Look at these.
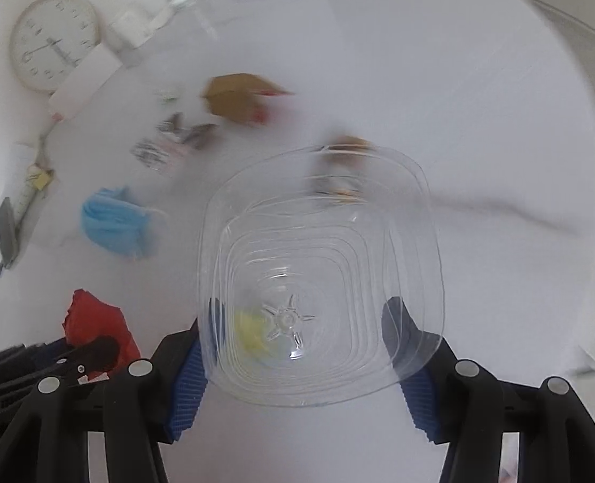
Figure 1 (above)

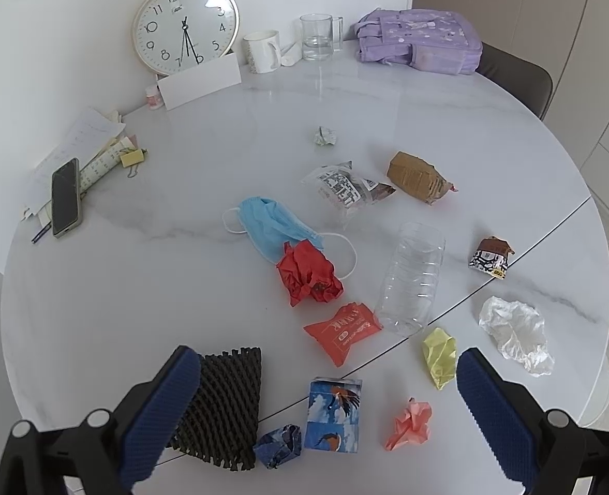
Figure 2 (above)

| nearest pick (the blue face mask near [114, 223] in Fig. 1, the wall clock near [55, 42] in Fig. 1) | the blue face mask |
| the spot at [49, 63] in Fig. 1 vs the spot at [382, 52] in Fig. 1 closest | the spot at [382, 52] in Fig. 1 |
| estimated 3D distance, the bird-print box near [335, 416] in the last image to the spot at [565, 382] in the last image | 29.7 cm |
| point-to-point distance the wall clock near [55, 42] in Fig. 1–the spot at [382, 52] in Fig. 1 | 73.9 cm |
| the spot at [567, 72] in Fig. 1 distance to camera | 22.1 cm |
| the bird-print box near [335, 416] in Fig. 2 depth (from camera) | 26.3 cm |
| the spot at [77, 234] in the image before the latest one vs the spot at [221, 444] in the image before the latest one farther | the spot at [77, 234] in the image before the latest one |
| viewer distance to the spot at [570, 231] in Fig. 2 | 38.9 cm |
